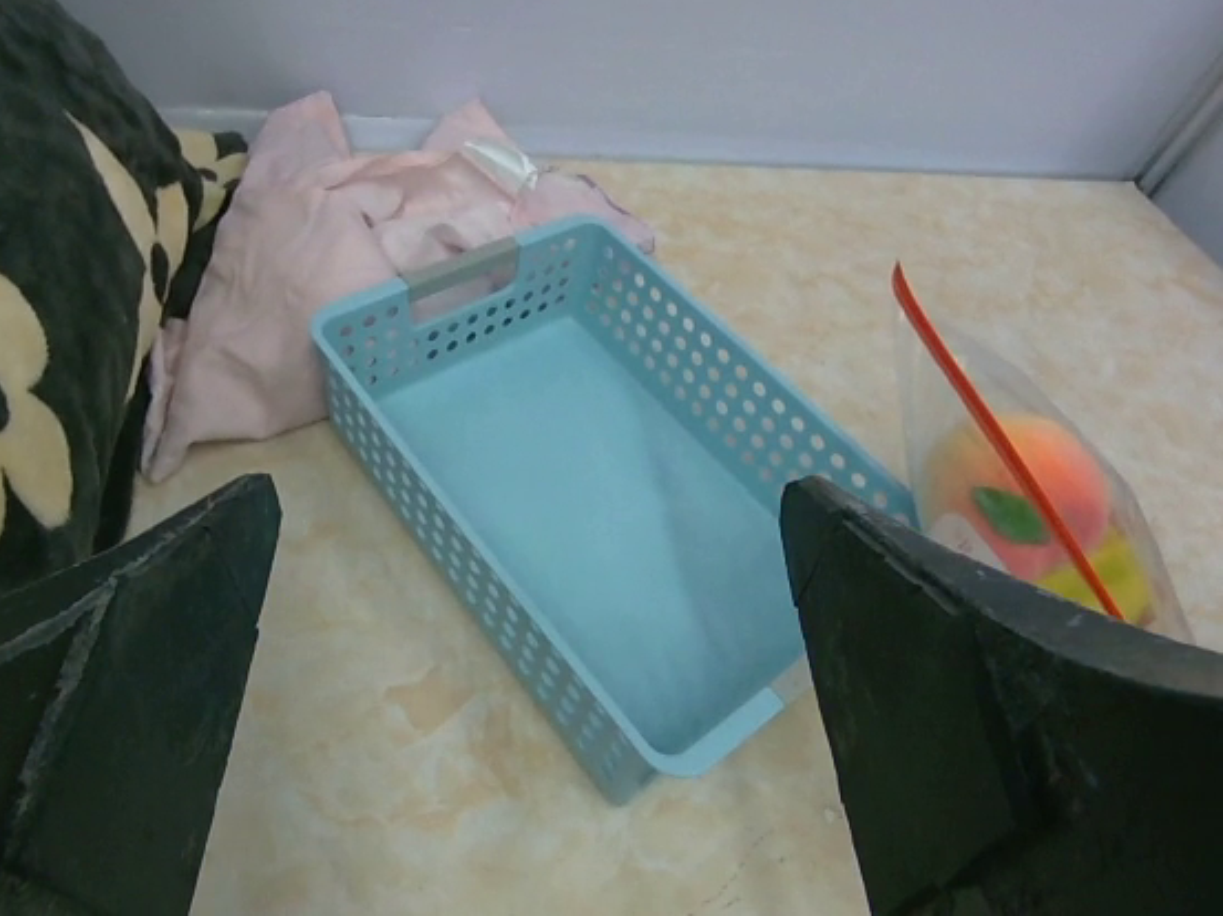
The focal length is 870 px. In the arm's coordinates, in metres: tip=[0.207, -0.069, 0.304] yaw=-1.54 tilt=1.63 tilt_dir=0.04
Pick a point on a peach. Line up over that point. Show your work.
Peach: pixel (969, 483)
Going straight down, the gripper lands at: (427, 909)
Offset right in the image: about 0.211 m
Offset up in the image: about 0.139 m
Image right, in the arm's axes = (cos(yaw), sin(yaw)) = (cos(-1.54), sin(-1.54)) = (0.031, -1.000)
Image up, in the arm's axes = (-sin(yaw), cos(yaw)) = (1.000, 0.031)
Move = offset right * image right + offset up * image up = 0.211 * (0.031, -1.000) + 0.139 * (1.000, 0.031) = (0.146, -0.207) m
Goal = tip + move = (0.207, -0.069) + (0.146, -0.207) = (0.353, -0.276) m
Distance to move = sqrt(0.146^2 + (-0.207)^2) = 0.253 m
Lined up before the move (within 0.02 m)? 0.253 >= 0.02, so no
